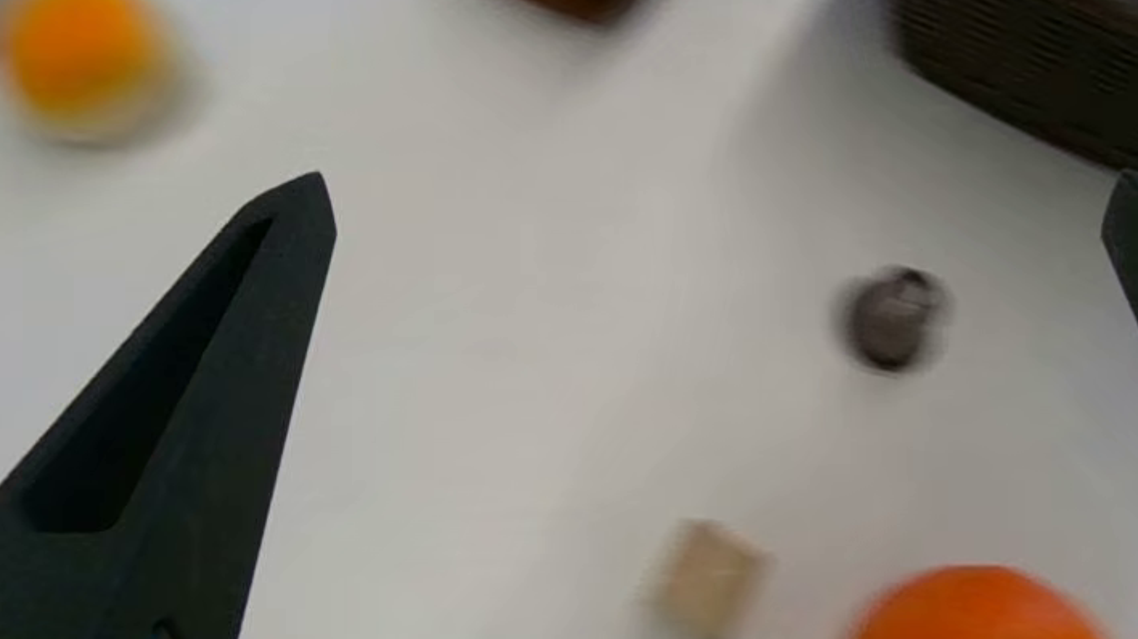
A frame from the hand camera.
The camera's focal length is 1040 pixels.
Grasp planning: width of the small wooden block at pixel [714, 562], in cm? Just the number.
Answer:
3
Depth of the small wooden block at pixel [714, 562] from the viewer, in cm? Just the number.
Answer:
30
